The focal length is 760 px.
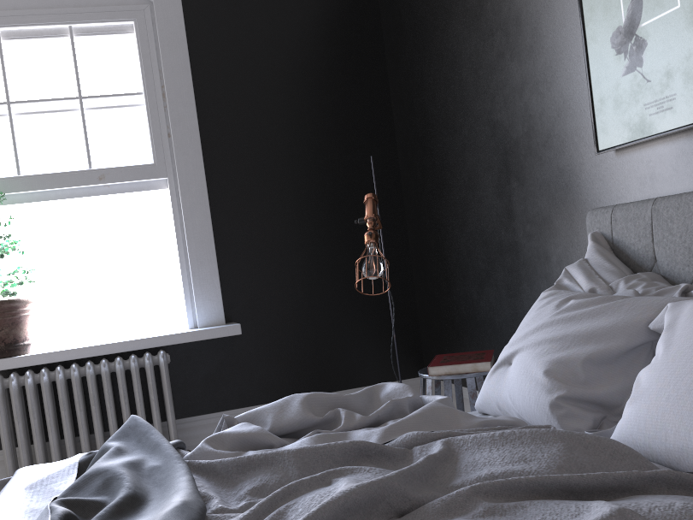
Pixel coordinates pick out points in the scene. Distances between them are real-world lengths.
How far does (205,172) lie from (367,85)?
1.31m

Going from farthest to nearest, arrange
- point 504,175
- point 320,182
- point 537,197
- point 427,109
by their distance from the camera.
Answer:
point 320,182 → point 427,109 → point 504,175 → point 537,197

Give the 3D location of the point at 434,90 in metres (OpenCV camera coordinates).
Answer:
(0.54, -1.04, 4.74)

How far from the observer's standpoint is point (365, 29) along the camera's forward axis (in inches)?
213

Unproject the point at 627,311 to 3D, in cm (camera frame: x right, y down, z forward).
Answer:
(86, 16, 236)

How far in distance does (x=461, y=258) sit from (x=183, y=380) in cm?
198

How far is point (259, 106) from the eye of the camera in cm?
517

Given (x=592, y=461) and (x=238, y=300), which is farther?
(x=238, y=300)

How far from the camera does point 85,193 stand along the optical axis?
188 inches

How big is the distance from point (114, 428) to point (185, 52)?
95.0 inches

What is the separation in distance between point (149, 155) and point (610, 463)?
382 centimetres

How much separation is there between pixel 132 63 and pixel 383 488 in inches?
156

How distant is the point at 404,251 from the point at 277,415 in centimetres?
319

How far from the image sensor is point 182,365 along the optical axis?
4.95 metres

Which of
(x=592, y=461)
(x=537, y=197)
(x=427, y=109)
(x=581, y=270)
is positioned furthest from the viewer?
(x=427, y=109)

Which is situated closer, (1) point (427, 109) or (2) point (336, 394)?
(2) point (336, 394)

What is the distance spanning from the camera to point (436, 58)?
4.67 meters

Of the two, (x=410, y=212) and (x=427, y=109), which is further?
(x=410, y=212)

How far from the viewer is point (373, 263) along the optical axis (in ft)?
12.3

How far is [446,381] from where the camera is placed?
10.8 ft

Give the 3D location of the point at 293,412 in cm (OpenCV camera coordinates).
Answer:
(-16, 47, 233)

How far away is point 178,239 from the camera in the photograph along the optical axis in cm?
487

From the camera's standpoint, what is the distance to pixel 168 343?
15.2ft
